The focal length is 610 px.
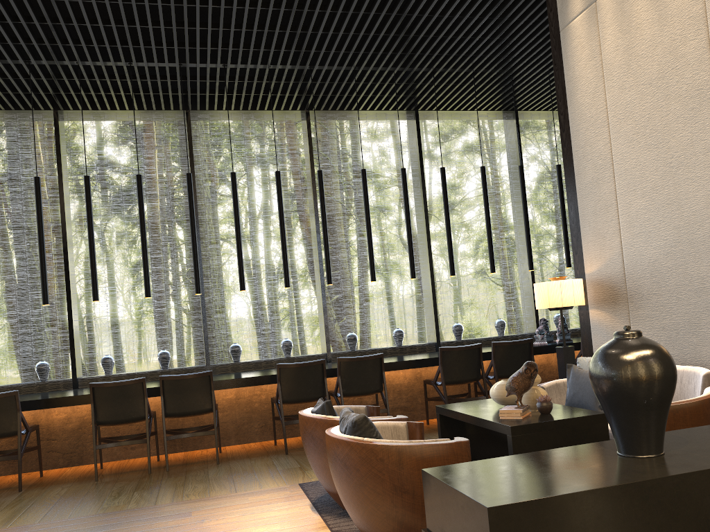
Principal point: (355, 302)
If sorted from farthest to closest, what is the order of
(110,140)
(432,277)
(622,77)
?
1. (110,140)
2. (432,277)
3. (622,77)

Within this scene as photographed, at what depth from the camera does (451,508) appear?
215cm

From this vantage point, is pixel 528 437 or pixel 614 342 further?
pixel 528 437

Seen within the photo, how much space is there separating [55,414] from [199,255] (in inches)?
98.1

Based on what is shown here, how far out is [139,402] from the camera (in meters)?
5.40

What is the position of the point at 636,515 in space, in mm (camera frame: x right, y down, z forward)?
(910, 691, 1986)

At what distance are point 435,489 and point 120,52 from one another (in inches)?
213

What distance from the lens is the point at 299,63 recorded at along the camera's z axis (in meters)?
6.50

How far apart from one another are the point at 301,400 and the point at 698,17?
13.9 ft

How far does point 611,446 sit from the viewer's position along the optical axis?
2513 millimetres

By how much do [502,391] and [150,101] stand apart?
19.1 ft

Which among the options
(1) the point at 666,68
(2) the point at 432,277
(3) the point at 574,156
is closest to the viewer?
(1) the point at 666,68

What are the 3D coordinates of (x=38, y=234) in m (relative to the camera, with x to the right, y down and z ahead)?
(-3.08, -0.66, 5.98)

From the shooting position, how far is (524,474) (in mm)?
2196

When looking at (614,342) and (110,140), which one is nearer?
(614,342)

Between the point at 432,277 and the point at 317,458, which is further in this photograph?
the point at 432,277

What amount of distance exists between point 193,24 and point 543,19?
3366 millimetres

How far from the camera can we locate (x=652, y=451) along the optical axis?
7.49ft

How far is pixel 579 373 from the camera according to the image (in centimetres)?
422

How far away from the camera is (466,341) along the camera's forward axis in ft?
27.4

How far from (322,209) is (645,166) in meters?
3.40

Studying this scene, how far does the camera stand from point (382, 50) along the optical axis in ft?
20.9

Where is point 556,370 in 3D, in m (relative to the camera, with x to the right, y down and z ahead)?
(2.38, 0.81, 7.24)
